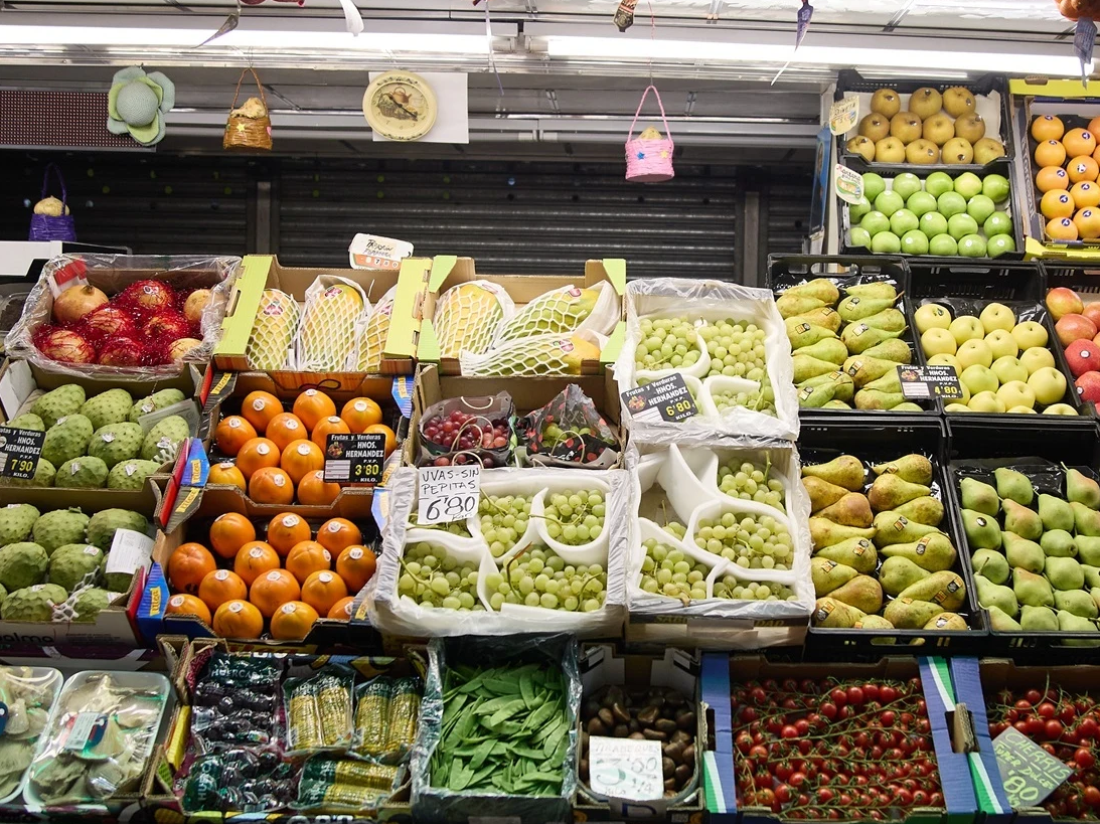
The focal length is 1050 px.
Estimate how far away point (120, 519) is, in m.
3.17
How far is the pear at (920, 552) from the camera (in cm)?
324.2
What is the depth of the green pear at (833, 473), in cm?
344.7
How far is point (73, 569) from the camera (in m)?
3.07
